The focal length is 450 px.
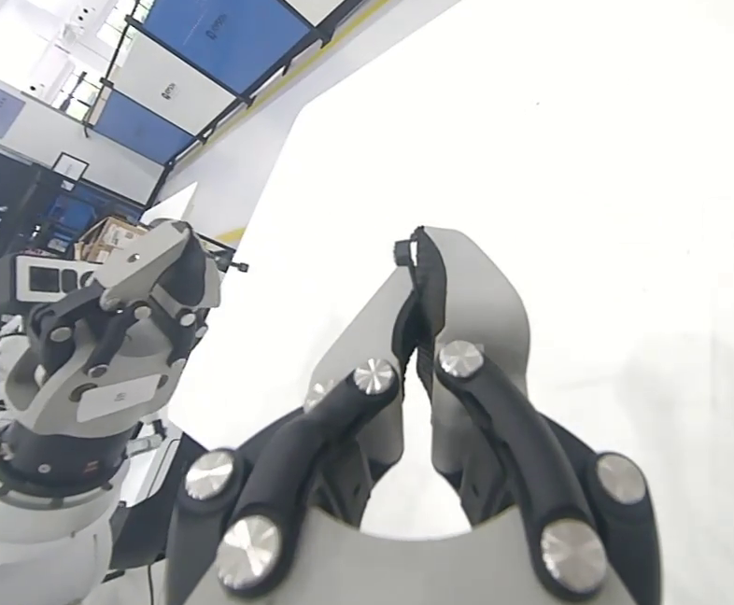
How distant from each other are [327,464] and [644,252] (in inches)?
8.63

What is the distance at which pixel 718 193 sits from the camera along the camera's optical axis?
7.58 inches

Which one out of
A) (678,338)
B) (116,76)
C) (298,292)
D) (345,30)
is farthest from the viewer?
(116,76)

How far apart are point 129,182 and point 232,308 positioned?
193.41 inches

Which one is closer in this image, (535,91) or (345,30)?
(535,91)

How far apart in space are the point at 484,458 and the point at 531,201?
0.833ft

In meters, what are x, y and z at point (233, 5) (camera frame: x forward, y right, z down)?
(2.819, -0.869, -2.014)

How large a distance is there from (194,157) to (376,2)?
271.0 centimetres

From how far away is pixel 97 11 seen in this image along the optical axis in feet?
14.70

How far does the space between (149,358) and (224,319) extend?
0.41 metres

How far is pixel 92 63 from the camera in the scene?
467.4cm

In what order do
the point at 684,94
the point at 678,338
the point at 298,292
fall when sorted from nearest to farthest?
the point at 678,338, the point at 684,94, the point at 298,292

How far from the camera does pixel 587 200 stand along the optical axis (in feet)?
0.83

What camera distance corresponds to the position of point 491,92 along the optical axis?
363mm

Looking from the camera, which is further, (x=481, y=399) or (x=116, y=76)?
(x=116, y=76)

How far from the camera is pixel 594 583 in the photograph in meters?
0.05

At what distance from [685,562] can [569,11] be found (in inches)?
15.36

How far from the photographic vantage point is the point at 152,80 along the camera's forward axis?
3.75m

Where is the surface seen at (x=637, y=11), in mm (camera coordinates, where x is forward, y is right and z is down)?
(265, 199, -213)

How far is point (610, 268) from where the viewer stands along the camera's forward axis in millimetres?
227

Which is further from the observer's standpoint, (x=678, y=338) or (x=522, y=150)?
(x=522, y=150)

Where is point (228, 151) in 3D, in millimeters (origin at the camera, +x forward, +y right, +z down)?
(3651, -1115, -1288)

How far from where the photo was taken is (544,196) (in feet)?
0.92
